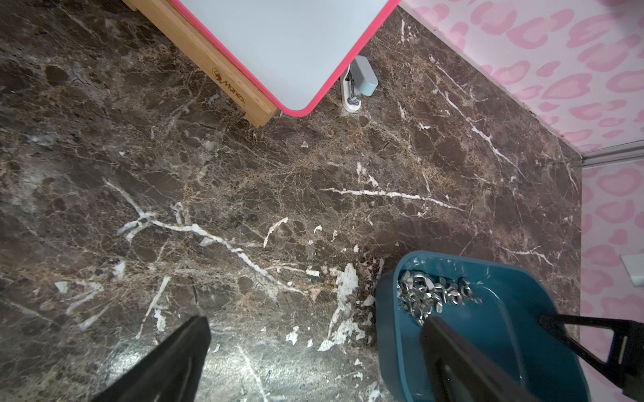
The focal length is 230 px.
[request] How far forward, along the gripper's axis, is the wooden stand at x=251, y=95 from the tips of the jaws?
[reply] 6.4 in from the fingertips.
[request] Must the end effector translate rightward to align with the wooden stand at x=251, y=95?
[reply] nope
